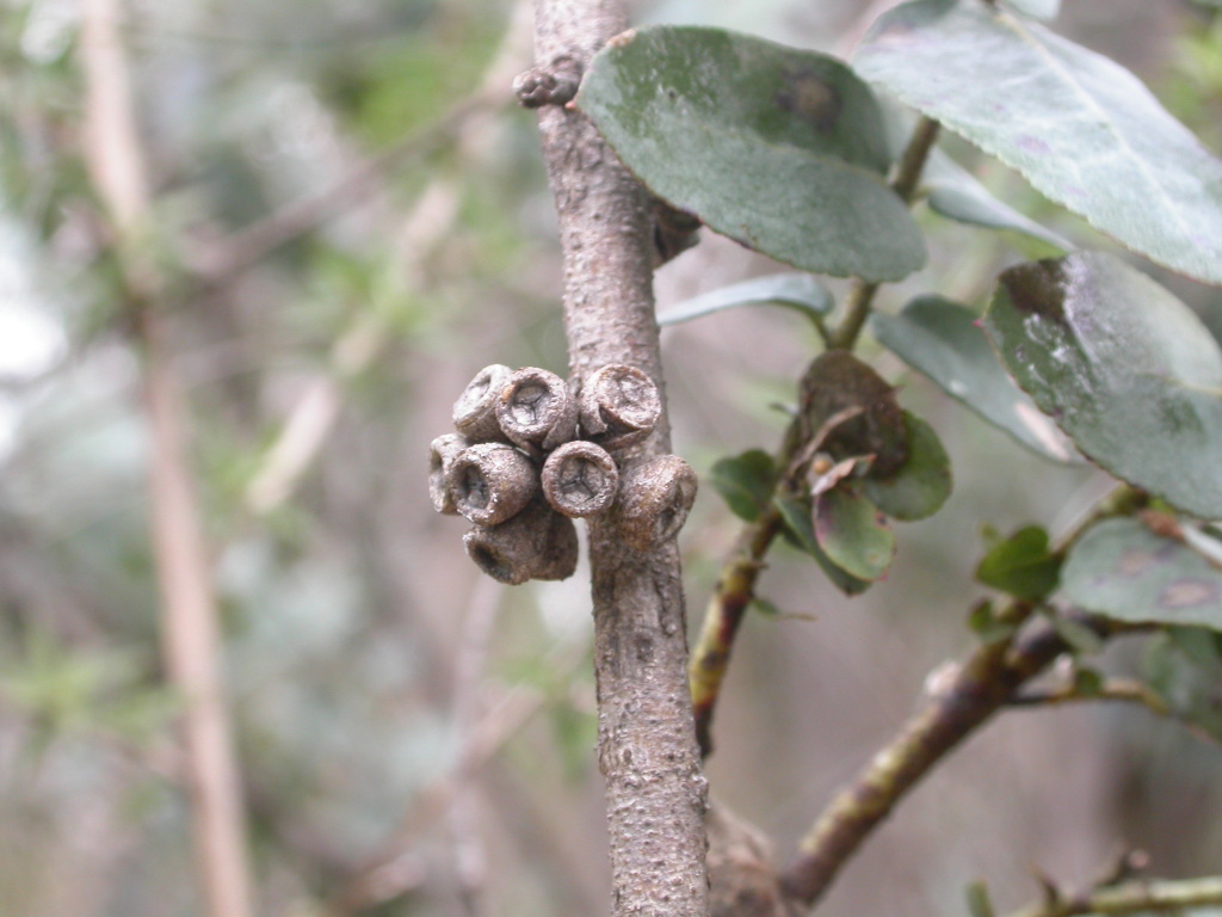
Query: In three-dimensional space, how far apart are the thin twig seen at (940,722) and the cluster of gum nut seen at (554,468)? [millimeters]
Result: About 55 mm.
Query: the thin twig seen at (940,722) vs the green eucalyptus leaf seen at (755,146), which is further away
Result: The thin twig.
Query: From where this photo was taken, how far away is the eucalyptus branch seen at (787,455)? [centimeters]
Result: About 13.1 cm.
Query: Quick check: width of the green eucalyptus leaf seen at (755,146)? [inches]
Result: About 0.6 in.
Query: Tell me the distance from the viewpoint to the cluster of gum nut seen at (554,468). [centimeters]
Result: About 10.7 cm.
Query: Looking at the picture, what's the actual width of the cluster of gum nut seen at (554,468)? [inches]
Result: About 0.6 in.
